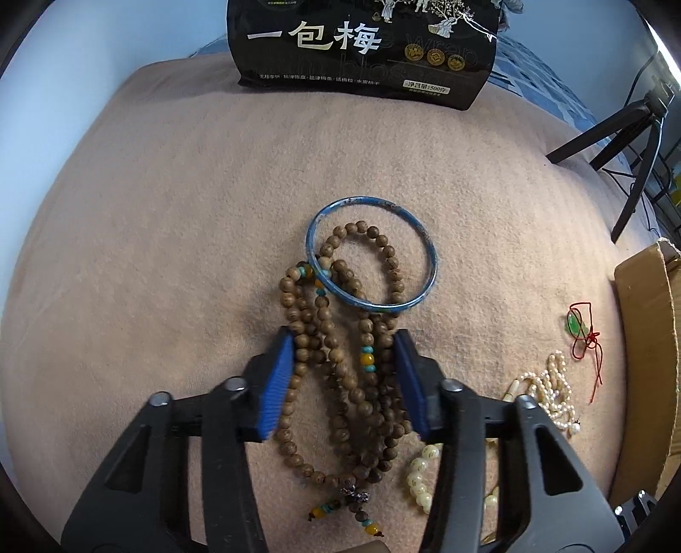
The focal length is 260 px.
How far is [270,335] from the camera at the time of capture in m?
0.116

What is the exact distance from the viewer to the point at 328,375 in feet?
0.364

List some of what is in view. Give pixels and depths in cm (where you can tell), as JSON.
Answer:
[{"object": "blue bangle", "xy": [427, 251]}, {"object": "black snack bag", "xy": [361, 47], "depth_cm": 16.0}, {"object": "long brown wooden bead strand", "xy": [341, 383]}]

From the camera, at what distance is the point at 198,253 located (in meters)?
0.130

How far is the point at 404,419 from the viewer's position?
102 mm

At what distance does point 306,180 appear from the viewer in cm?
15.4

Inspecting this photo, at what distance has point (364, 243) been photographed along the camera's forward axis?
0.455 ft

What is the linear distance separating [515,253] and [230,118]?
0.239m

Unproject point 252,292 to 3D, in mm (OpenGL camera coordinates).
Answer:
(-44, -12, -124)

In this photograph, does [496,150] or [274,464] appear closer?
[274,464]

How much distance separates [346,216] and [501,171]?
0.140m

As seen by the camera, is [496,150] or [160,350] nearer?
[160,350]

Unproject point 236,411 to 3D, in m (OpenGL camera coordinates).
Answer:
(-0.031, -0.042, -0.064)

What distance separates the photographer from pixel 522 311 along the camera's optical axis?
5.01 inches

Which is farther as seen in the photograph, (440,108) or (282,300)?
(440,108)

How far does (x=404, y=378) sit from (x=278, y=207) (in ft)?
0.364

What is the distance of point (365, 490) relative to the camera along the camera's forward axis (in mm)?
88

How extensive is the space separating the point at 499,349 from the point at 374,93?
0.229 m
